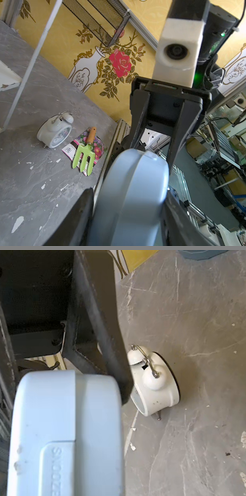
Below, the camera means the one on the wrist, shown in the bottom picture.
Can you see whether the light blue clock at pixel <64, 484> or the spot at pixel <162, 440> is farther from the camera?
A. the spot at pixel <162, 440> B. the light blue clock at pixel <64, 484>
A
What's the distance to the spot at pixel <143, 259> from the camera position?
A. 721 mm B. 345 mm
A
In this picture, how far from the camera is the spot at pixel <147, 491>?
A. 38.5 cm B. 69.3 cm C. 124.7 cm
A
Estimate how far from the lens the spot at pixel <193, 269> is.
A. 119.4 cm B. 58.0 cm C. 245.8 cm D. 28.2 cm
B
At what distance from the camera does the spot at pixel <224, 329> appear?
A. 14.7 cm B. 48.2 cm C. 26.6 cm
B
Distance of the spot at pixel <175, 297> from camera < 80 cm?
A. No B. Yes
B
